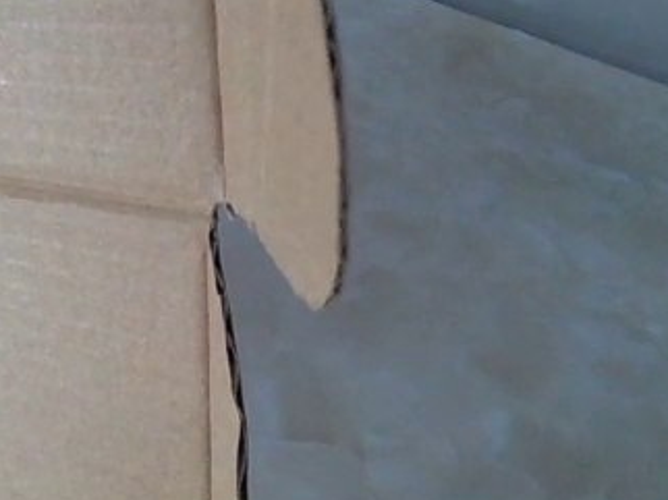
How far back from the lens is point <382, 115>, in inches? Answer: 16.2 inches
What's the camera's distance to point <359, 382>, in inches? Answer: 12.6 inches
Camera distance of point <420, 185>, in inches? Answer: 15.1 inches
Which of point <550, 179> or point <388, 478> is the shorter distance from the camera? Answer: Point <388, 478>
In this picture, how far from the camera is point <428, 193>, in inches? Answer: 15.0 inches
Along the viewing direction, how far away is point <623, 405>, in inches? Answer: 12.5 inches
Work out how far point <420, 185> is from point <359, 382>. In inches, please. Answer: 4.2 inches
